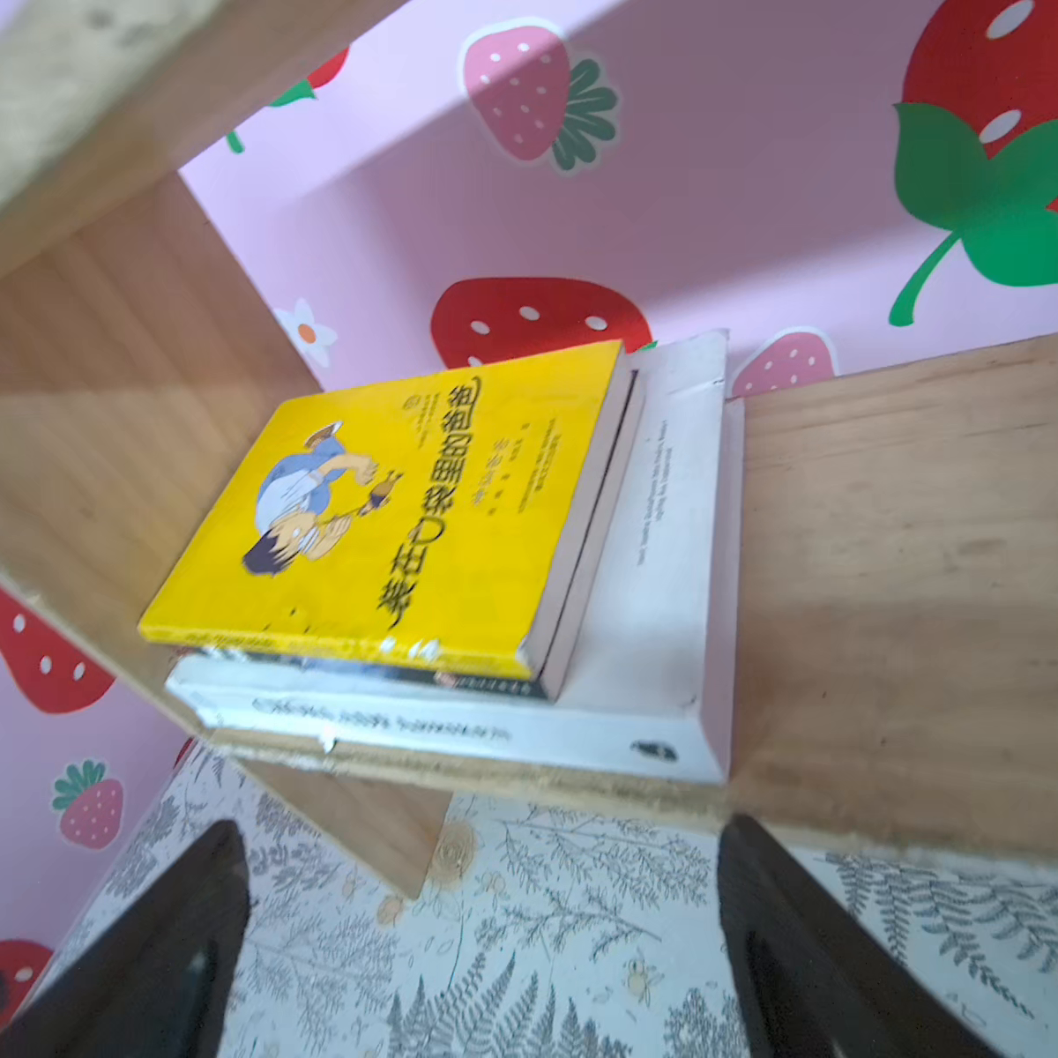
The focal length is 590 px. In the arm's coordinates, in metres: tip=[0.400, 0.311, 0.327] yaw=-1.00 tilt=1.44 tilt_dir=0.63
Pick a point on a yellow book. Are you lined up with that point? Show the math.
Yellow book: at (389, 541)
Where the gripper would land if lowered straight down: (648, 1051)
Error right in the picture ≈ -0.050 m
Error up in the picture ≈ 0.137 m
Picture right, in the arm's axes = (cos(yaw), sin(yaw)) = (cos(-1.00), sin(-1.00)) = (0.540, -0.841)
Picture up, in the arm's axes = (-sin(yaw), cos(yaw)) = (0.841, 0.540)
Move = error right × picture right + error up × picture up = -0.050 × (0.540, -0.841) + 0.137 × (0.841, 0.540) = (0.088, 0.116) m
Target = tip + move = (0.400, 0.311) + (0.088, 0.116) = (0.488, 0.427) m
Length of the move = √(0.088² + 0.116²) = 0.146 m
Lined up (within 0.02 m)? 0.146 ≥ 0.02, so no
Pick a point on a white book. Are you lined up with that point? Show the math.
White book: at (642, 711)
Where the gripper would land if lowered straight down: (648, 1051)
Error right in the picture ≈ 0.024 m
Error up in the picture ≈ 0.057 m
Picture right, in the arm's axes = (cos(yaw), sin(yaw)) = (cos(-1.00), sin(-1.00)) = (0.540, -0.841)
Picture up, in the arm's axes = (-sin(yaw), cos(yaw)) = (0.841, 0.540)
Move = error right × picture right + error up × picture up = 0.024 × (0.540, -0.841) + 0.057 × (0.841, 0.540) = (0.061, 0.011) m
Target = tip + move = (0.400, 0.311) + (0.061, 0.011) = (0.461, 0.322) m
Length of the move = √(0.061² + 0.011²) = 0.062 m
Lined up (within 0.02 m)? 0.062 ≥ 0.02, so no
